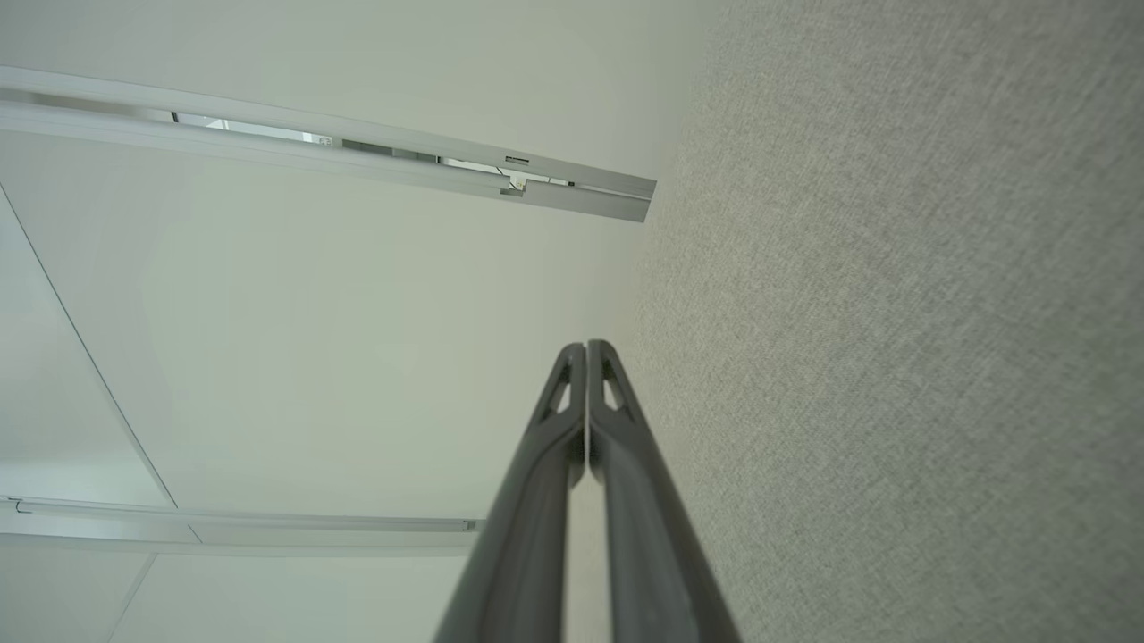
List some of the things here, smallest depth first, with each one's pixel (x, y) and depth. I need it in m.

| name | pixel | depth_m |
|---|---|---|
| white ceiling light fixture | [207, 125] | 0.620 |
| white ceiling light fixture | [212, 523] | 1.114 |

